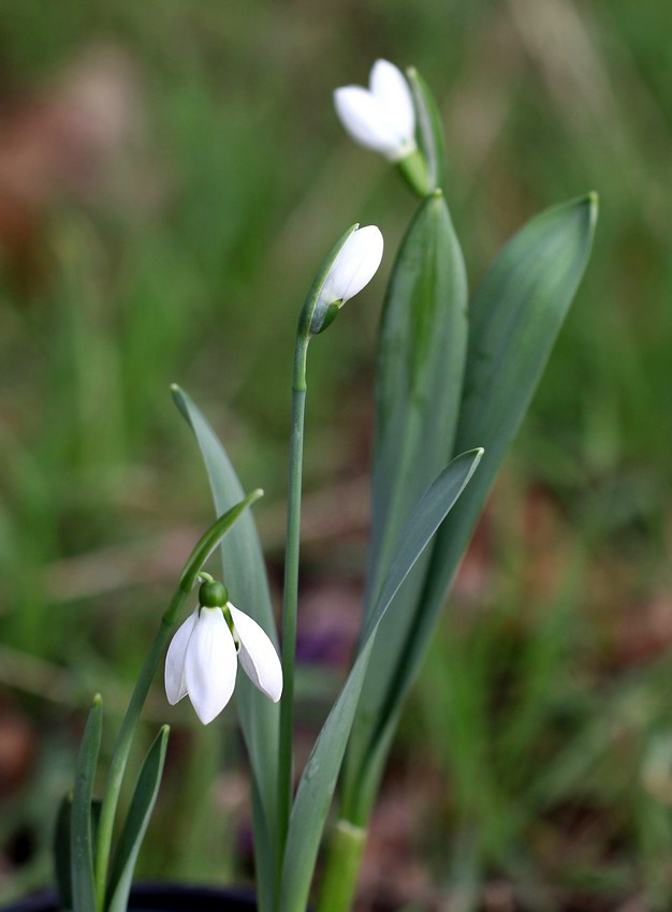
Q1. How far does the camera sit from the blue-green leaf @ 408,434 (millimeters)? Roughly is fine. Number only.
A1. 349

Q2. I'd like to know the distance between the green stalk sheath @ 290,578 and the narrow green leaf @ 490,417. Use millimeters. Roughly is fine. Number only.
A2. 63

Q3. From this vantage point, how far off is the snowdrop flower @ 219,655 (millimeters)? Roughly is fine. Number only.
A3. 280

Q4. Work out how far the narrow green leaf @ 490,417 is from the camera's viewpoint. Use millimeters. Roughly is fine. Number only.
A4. 344

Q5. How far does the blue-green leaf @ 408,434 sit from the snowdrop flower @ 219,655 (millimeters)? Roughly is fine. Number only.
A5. 87

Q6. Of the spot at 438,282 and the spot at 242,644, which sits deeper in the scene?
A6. spot at 438,282

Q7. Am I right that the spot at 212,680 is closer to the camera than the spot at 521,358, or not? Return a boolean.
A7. True

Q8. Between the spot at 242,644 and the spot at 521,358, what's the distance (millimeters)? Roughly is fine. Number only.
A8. 92

